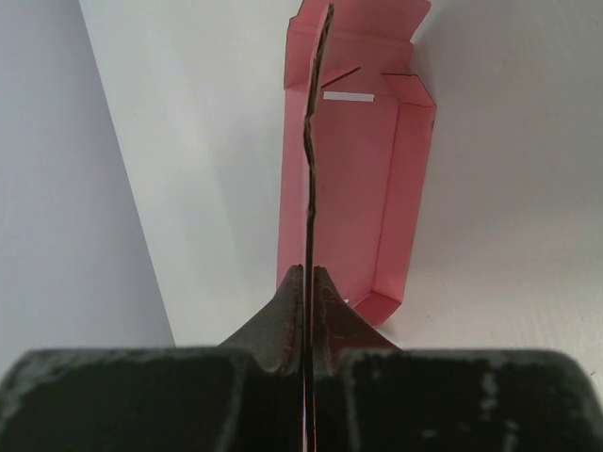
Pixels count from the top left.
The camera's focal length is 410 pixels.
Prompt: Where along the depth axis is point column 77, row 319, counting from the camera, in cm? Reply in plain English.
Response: Point column 77, row 319 sits 53.8 centimetres from the camera.

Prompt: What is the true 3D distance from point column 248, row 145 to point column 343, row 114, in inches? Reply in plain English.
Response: The segment joining point column 248, row 145 and point column 343, row 114 has a length of 6.6 inches.

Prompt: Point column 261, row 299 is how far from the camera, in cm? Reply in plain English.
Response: Measured from the camera, point column 261, row 299 is 37.3 centimetres away.

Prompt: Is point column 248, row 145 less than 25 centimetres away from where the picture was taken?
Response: No

